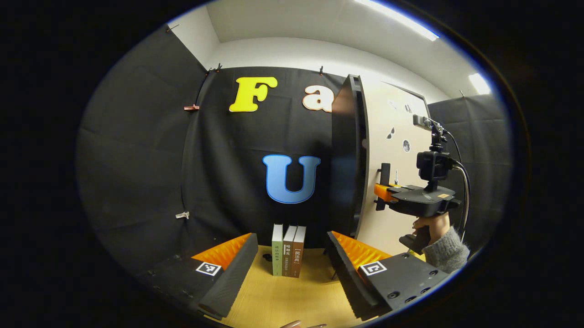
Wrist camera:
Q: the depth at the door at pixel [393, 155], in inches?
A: 15 inches
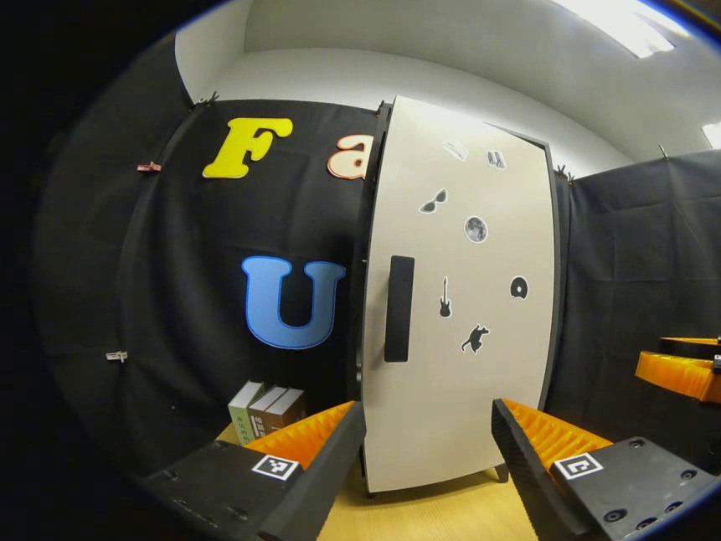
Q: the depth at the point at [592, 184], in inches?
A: 35 inches
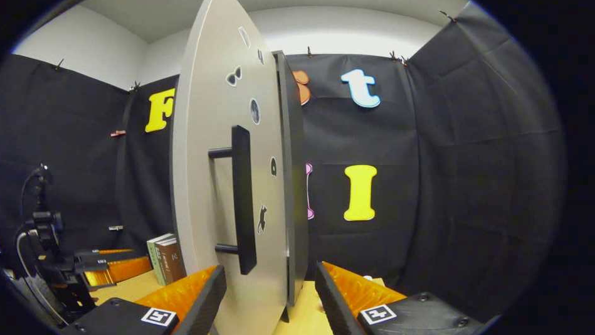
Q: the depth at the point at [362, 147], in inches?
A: 35 inches
